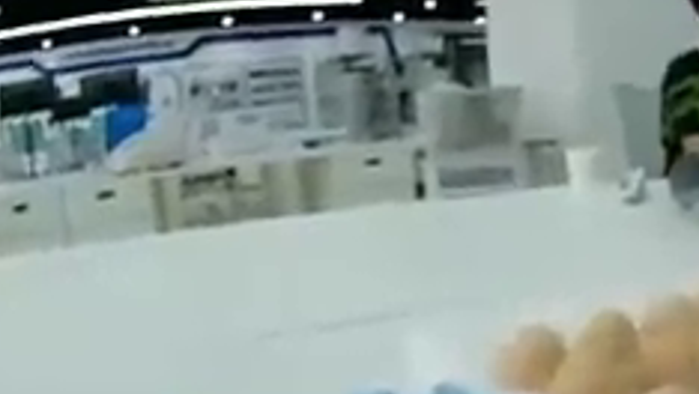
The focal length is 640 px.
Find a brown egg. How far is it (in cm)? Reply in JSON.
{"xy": [524, 365], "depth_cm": 32.7}
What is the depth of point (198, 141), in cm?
310.7
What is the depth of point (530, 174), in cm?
321.1
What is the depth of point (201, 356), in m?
0.48
